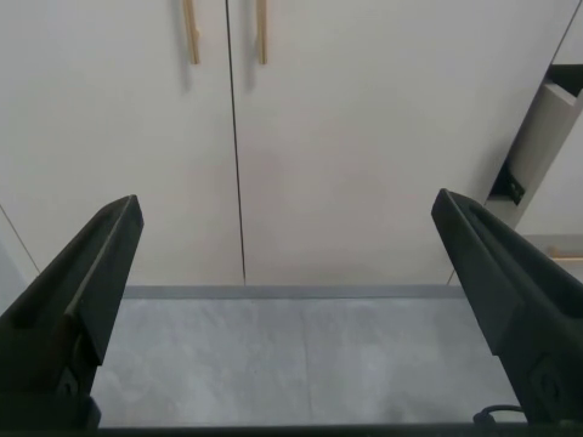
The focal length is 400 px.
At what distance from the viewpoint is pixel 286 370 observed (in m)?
0.746

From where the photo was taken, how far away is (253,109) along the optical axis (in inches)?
20.75

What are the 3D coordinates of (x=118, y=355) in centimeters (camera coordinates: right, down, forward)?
(-35.0, 27.8, 74.9)

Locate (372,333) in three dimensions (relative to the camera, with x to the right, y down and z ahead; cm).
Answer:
(16.6, 23.9, 81.3)

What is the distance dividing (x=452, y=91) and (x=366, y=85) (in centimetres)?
11.6

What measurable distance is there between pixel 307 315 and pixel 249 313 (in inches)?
4.95

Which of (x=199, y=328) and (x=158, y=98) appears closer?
(x=158, y=98)

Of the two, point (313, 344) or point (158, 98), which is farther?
point (313, 344)

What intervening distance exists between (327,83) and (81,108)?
1.091 ft

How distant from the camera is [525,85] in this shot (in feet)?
1.742

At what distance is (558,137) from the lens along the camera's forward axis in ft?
1.719

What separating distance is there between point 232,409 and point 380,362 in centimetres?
30.0

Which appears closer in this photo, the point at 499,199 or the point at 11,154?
the point at 11,154

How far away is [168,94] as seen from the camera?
503 millimetres

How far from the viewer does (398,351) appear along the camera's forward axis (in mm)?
788

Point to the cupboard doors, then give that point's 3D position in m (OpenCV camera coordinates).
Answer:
(242, 121), at (-0.069, -0.134, 0.538)

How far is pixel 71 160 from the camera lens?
0.555 metres

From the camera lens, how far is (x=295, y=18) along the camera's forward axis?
17.99 inches
